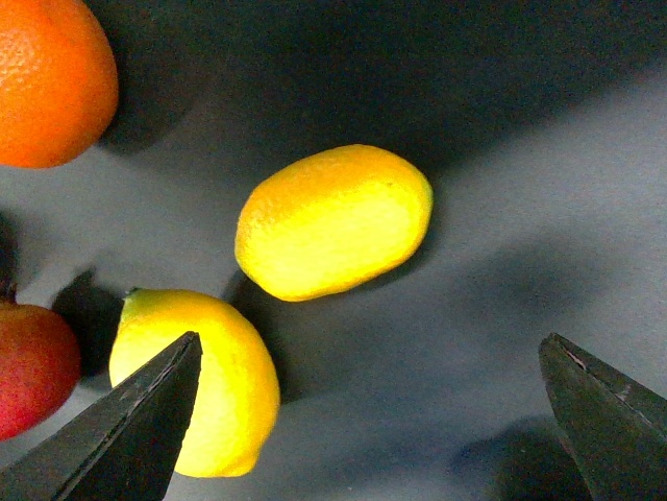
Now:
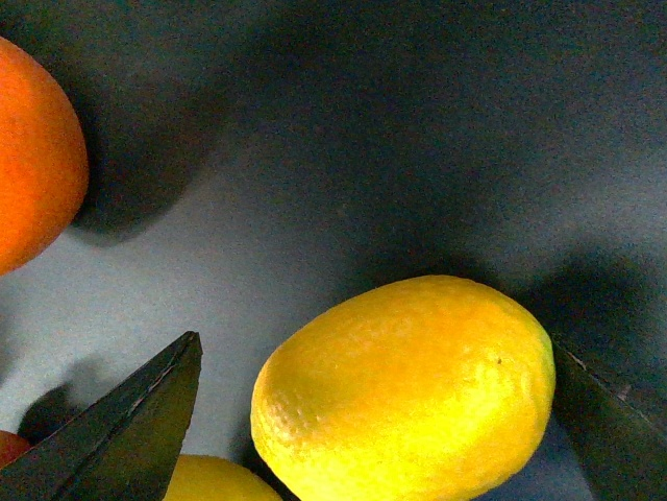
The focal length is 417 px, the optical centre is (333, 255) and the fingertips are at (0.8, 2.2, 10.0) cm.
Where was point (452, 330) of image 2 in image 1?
[365, 164]
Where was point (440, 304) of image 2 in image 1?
[361, 152]
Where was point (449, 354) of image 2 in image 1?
[360, 175]
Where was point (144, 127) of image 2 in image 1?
[162, 59]
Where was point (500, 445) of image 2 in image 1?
[386, 230]
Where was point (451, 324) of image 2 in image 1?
[365, 161]
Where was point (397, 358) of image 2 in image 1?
[330, 177]
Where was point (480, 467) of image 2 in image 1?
[374, 242]
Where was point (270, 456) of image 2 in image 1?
[244, 254]
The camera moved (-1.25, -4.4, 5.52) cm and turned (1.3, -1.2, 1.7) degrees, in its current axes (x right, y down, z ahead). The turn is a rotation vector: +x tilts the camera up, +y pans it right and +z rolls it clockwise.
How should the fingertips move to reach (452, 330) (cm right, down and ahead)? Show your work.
Same point in image 1: (365, 164)
Lens distortion: small
With the camera's turn undone = (365, 164) rotated by (-1.3, 1.2, -1.7) degrees = (371, 173)
Disparity in y = 173 - 330 = -157 px
Pixels from centre = 173 - 255 = -82 px
Depth = (focal length * move down - pixels from centre * move ahead) / disparity = (417 * (-4.4) - (-82) * 5.52) / (-157) = (-1834.8 - (-452.64)) / (-157) = -1382.16 / (-157) = 8.8 cm
Right of the camera = (x - centre x) * depth / focal length = (452 - 333) * 8.8 / 417 = 2.5 cm
Down from the camera = (y - centre y) * depth / focal length = (330 - 255) * 8.8 / 417 = 1.6 cm
From the fingertips = (right, down, depth) - fingertips = (2.5, 1.6, 8.8) - (0.8, 2.2, 10.0) = (1.7, -0.6, -1.2) cm
Between the fingers? maybe
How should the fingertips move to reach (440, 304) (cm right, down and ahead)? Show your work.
Same point in image 1: (361, 152)
Lens distortion: small
With the camera's turn undone = (361, 152) rotated by (-1.3, 1.2, -1.7) degrees = (367, 161)
Disparity in y = 161 - 304 = -143 px
Pixels from centre = 161 - 255 = -94 px
Depth = (focal length * move down - pixels from centre * move ahead) / disparity = (417 * (-4.4) - (-94) * 5.52) / (-143) = (-1834.8 - (-518.88)) / (-143) = -1315.92 / (-143) = 9.2 cm
Right of the camera = (x - centre x) * depth / focal length = (440 - 333) * 9.2 / 417 = 2.4 cm
Down from the camera = (y - centre y) * depth / focal length = (304 - 255) * 9.2 / 417 = 1.1 cm
From the fingertips = (right, down, depth) - fingertips = (2.4, 1.1, 9.2) - (0.8, 2.2, 10.0) = (1.6, -1.1, -0.8) cm
Between the fingers? maybe
